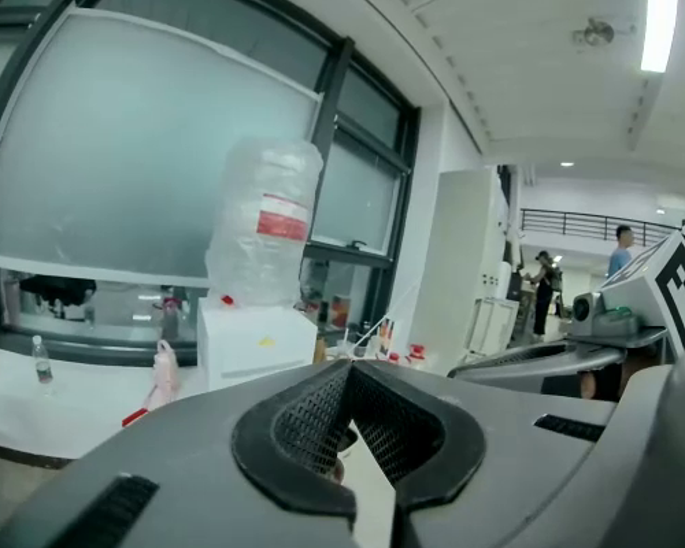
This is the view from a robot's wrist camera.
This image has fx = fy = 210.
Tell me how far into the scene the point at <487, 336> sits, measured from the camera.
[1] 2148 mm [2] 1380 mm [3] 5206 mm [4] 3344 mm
[2]
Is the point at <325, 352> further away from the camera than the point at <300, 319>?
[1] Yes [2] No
[1]
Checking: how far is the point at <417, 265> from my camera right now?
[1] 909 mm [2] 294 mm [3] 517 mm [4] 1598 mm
[4]
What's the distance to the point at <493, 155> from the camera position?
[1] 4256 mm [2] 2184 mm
[2]
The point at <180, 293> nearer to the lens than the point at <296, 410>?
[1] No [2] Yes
[1]
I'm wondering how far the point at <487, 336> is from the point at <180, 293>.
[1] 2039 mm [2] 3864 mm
[1]
